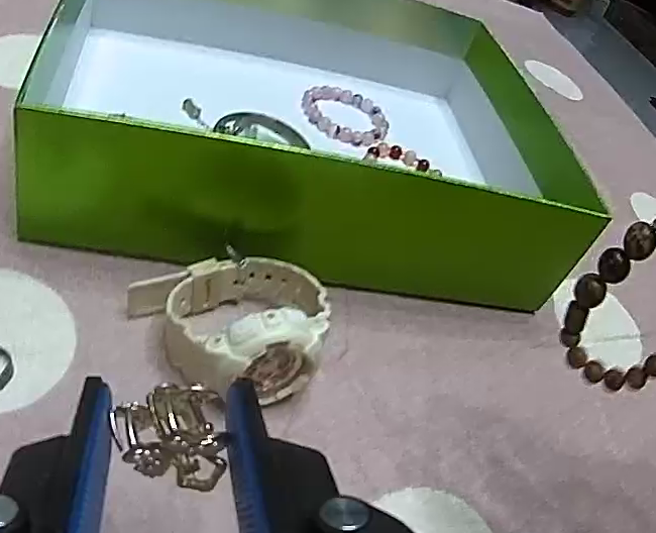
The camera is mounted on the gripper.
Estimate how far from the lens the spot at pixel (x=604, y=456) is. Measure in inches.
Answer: 11.3 in, roughly.
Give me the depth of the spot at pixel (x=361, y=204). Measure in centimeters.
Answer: Somewhere near 25.8 cm.
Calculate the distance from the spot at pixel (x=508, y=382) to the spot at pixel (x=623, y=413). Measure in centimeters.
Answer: Roughly 8.3 cm in a straight line.
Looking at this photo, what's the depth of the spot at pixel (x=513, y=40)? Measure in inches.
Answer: I'd say 25.3 in.
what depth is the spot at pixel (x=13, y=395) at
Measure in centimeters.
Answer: I'd estimate 20.3 cm.
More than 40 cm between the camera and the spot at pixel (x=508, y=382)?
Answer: Nope.
